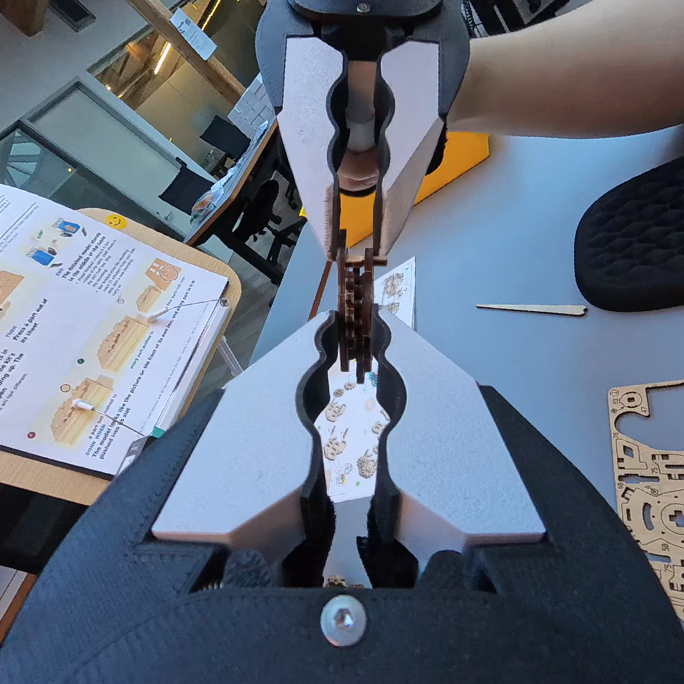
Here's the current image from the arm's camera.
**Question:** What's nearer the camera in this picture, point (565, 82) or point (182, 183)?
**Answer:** point (565, 82)

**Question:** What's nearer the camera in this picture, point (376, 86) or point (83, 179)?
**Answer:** point (376, 86)

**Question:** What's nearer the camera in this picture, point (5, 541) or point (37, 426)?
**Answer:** point (37, 426)

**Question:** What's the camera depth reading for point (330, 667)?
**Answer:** 4.6 centimetres

